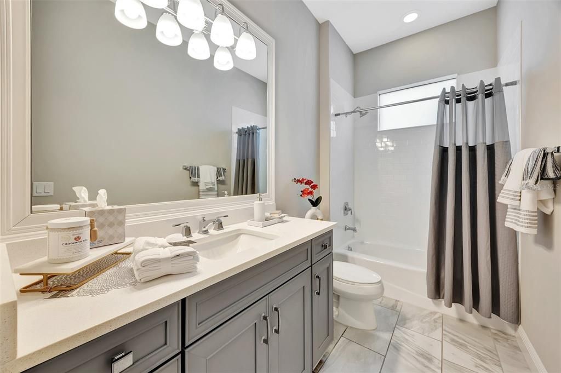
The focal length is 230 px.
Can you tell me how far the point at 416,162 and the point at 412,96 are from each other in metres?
0.79

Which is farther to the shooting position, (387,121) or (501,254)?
(387,121)

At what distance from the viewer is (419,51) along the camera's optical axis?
2568mm

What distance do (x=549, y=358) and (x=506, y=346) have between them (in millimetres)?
487

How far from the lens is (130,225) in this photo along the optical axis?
0.98 metres

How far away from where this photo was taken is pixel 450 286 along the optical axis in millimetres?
1835

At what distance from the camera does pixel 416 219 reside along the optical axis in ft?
8.66

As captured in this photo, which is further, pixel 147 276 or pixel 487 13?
pixel 487 13

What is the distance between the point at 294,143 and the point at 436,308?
6.34ft

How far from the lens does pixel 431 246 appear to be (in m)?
1.95

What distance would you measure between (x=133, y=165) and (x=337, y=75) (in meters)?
2.34

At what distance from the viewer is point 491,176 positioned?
1775 millimetres

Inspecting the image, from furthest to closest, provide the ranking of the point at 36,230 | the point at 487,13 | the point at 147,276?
the point at 487,13 → the point at 36,230 → the point at 147,276

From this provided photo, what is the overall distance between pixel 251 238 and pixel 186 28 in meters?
1.21

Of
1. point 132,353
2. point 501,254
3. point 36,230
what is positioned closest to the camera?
point 132,353

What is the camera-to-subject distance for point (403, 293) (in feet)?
7.07

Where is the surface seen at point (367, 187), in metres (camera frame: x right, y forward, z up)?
(1.14, 2.96, -0.01)

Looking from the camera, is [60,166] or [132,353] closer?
[132,353]

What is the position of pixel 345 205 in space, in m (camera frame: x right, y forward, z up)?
(0.81, 2.80, -0.24)

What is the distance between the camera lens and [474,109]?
1841 millimetres

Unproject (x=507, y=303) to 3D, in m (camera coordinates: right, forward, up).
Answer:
(1.64, 1.63, -0.85)

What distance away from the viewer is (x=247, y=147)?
5.16 ft

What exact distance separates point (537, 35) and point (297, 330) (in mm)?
2139
